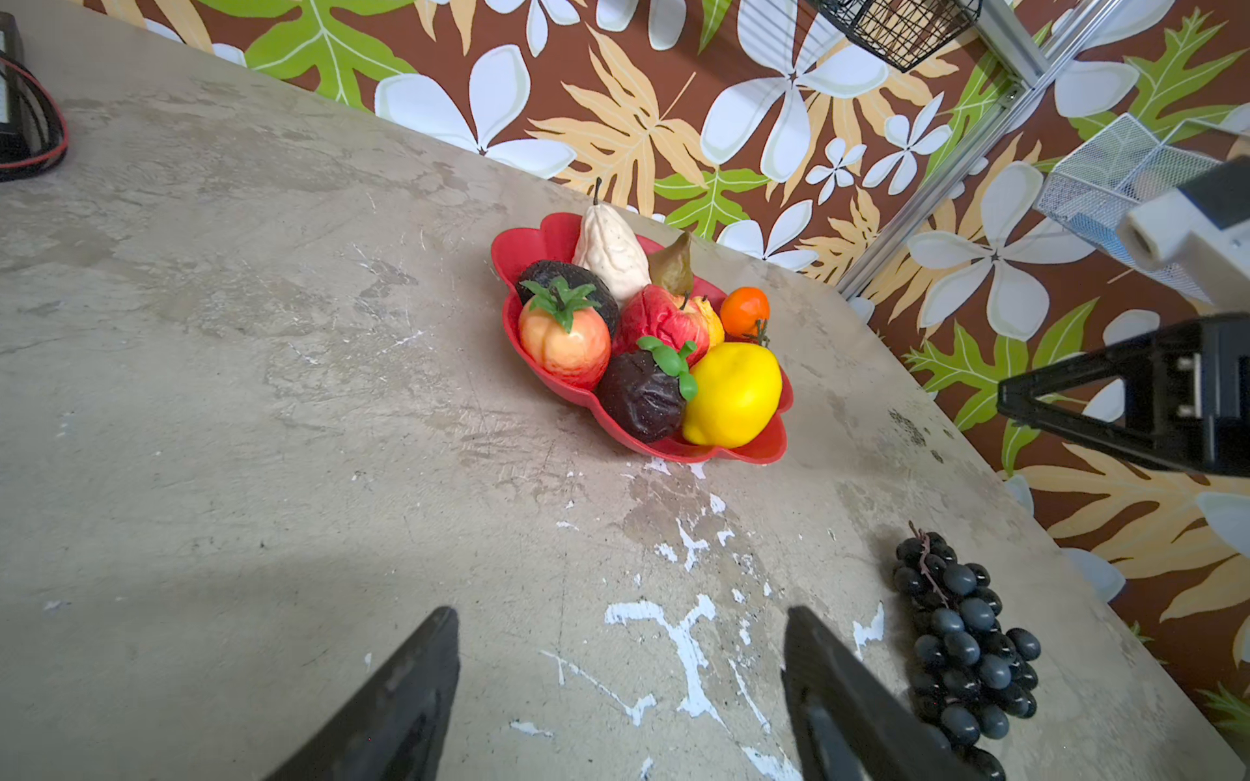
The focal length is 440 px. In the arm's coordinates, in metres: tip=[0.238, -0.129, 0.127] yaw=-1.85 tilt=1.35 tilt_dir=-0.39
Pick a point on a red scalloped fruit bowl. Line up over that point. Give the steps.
Red scalloped fruit bowl: pixel (523, 245)
Spot straight below the gripper: (475, 764)
Gap right in the picture ≈ -0.045 m (measured in the arm's xy plane; from this camera angle, the point appears right of the landing spot)
Gap up in the picture ≈ 0.273 m
Picture right, in the arm's axes = (cos(yaw), sin(yaw)) = (cos(-1.85), sin(-1.85)) = (-0.276, -0.961)
Picture up, in the arm's axes = (-sin(yaw), cos(yaw)) = (0.961, -0.276)
Move = gap right × picture right + gap up × picture up = -0.045 × (-0.276, -0.961) + 0.273 × (0.961, -0.276) = (0.275, -0.032) m
Goal = tip + move = (0.238, -0.129) + (0.275, -0.032) = (0.513, -0.161) m
Length of the move = √(0.275² + (-0.032)²) = 0.277 m
Lined up before the move (within 0.02 m)? 0.277 ≥ 0.02, so no
